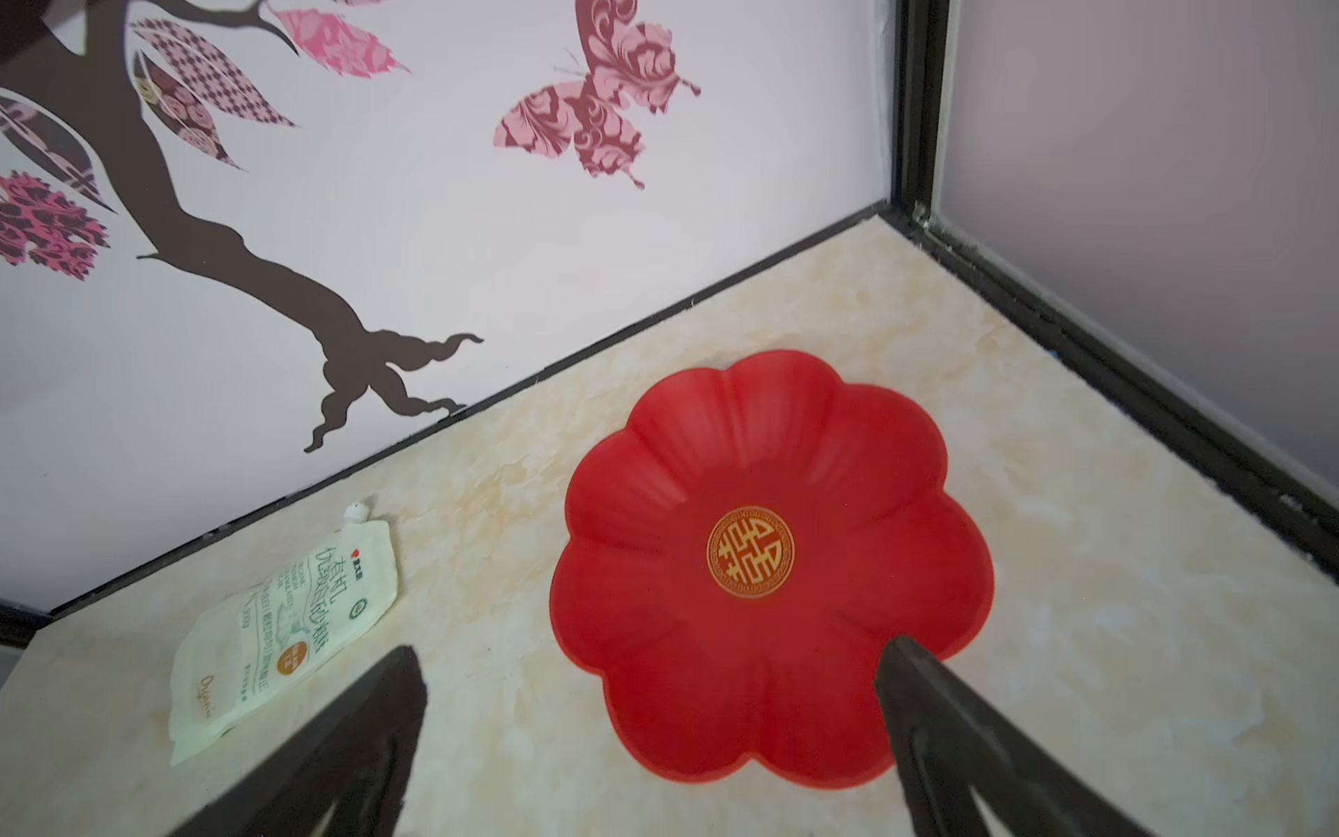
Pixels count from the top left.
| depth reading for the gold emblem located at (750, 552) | 322 millimeters |
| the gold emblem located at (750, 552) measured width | 60 millimeters |
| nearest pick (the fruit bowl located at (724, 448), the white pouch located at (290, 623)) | the fruit bowl |
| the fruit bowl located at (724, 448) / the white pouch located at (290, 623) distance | 423 millimeters |
